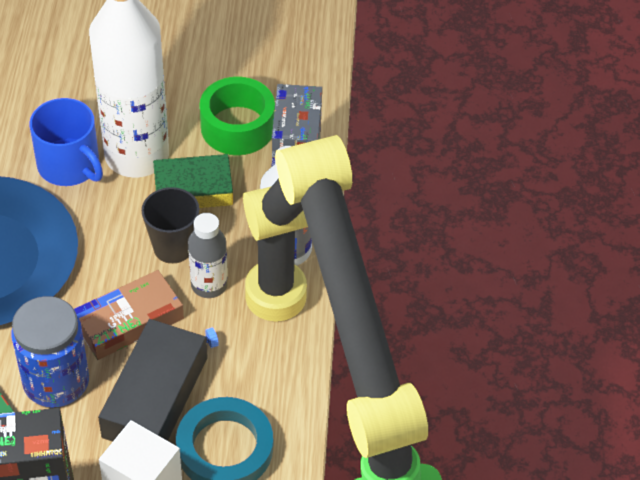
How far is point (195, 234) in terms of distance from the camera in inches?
76.87

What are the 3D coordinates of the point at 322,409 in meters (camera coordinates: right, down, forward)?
(0.003, 0.205, 1.930)

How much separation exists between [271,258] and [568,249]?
117.9cm

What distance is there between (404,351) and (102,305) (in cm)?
96.1

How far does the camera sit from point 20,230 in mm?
2081

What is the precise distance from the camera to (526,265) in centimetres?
295.9

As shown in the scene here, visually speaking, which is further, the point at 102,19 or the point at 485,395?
the point at 485,395

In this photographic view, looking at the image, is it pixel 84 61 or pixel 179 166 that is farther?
pixel 84 61

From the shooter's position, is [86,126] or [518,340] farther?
[518,340]

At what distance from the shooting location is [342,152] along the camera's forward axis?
5.384 ft

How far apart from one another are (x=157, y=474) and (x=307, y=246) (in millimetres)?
414

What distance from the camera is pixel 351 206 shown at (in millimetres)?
3034

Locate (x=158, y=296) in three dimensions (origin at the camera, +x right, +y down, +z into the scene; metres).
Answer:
(-0.201, 0.070, 1.988)

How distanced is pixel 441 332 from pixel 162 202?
37.12 inches

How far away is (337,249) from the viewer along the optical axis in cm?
161.4

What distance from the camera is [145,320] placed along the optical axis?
1965mm

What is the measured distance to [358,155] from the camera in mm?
3113
